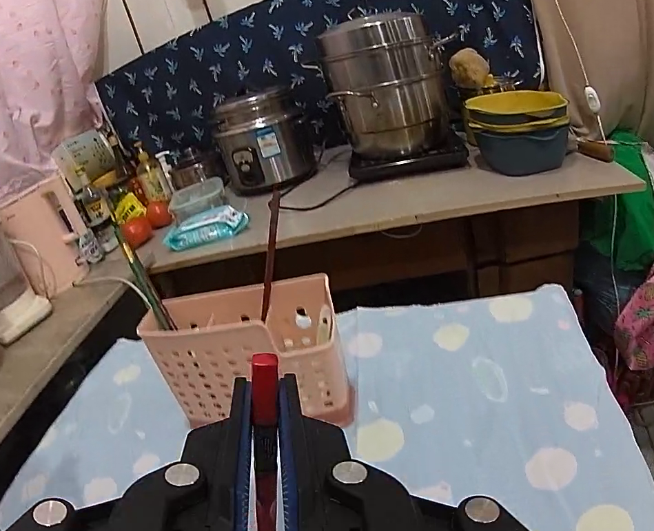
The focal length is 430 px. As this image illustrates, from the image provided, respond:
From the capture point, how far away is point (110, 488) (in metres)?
0.371

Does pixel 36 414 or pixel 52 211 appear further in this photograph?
pixel 52 211

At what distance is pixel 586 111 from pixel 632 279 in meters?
0.480

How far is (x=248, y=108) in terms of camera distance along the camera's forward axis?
102.7cm

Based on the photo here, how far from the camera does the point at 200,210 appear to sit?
101.1 cm

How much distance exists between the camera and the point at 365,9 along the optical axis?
1088mm

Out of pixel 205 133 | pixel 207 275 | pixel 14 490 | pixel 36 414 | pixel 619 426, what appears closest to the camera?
pixel 619 426

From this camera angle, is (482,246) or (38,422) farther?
(482,246)

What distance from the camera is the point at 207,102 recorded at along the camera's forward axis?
1.295 meters

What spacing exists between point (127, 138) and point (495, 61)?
1.249 meters

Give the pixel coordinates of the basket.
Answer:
(244,361)

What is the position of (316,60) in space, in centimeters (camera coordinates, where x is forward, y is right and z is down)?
(118.7, -1.5, -61.7)

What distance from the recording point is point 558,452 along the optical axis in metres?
0.315

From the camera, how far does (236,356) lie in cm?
37.4

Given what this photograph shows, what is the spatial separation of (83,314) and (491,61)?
1.190 m

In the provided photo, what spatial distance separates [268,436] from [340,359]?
293mm

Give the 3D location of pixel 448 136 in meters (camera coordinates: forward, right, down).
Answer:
(0.979, 0.300, -0.311)

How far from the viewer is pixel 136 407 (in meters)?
0.489
